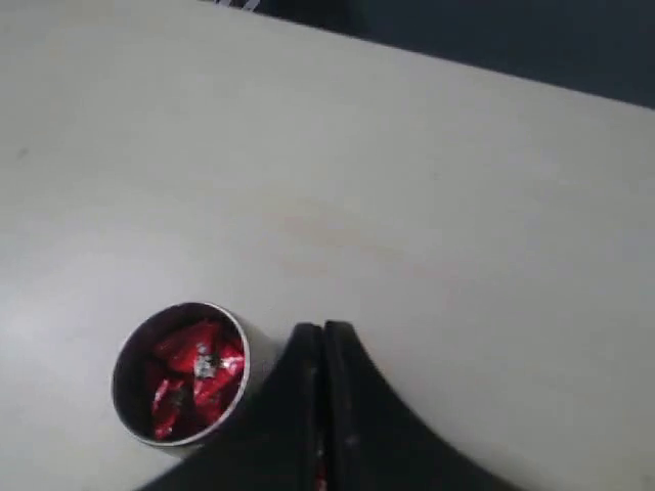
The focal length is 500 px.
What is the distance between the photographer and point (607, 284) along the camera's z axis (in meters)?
0.295

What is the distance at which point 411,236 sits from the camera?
0.328m

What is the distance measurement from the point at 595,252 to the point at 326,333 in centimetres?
25.4

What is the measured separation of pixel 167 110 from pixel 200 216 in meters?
0.108

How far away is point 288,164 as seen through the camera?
0.370 meters

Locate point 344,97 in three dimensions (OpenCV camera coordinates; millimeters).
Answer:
(15, -97, 388)

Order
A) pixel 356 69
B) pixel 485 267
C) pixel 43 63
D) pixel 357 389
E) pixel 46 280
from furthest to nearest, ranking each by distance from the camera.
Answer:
pixel 43 63
pixel 356 69
pixel 46 280
pixel 485 267
pixel 357 389

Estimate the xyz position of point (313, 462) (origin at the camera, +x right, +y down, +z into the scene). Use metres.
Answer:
(-0.002, 0.031, 0.065)

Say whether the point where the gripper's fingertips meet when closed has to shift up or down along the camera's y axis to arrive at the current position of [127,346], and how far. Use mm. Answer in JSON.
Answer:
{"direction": "down", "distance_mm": 28}

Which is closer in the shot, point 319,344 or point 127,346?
point 319,344

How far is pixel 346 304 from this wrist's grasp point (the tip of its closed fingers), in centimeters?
19.6

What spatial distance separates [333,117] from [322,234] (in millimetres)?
98

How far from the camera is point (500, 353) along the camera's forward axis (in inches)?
11.31

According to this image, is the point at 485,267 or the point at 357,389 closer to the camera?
the point at 357,389

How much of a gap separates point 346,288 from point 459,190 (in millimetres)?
101

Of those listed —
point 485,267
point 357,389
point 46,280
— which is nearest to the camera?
point 357,389

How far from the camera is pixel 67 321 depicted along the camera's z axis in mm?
342

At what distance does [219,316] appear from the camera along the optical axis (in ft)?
0.841

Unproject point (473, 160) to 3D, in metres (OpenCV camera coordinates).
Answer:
(0.101, -0.043, 0.346)

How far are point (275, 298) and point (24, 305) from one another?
0.589ft

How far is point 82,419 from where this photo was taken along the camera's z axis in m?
0.310

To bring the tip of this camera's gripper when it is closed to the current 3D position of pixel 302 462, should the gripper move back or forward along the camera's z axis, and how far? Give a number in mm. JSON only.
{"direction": "back", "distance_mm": 56}

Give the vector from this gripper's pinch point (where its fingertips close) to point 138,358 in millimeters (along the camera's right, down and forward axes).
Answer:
(-93, 35, 133)

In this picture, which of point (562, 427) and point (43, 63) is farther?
point (43, 63)

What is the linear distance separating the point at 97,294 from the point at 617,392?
12.70 inches

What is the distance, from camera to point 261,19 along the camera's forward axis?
0.444 meters

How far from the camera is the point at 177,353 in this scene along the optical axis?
0.846ft
